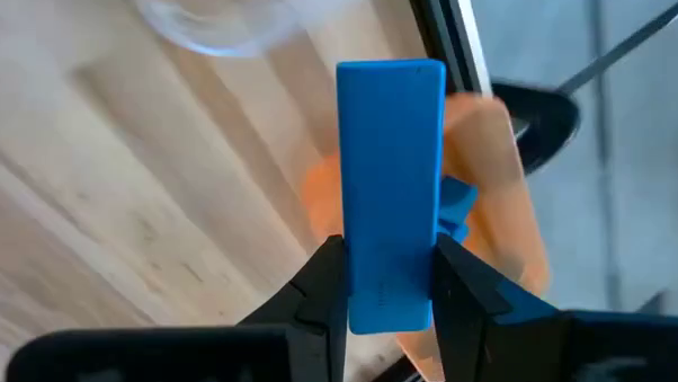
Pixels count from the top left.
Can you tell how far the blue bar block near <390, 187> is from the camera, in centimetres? 8.4 centimetres
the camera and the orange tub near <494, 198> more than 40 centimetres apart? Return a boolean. false
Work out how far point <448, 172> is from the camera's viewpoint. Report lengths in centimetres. 28.9 centimetres
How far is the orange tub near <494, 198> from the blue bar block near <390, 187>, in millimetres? 214 millimetres
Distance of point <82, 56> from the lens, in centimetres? 17.3 centimetres
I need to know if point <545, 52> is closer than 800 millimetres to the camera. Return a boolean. false
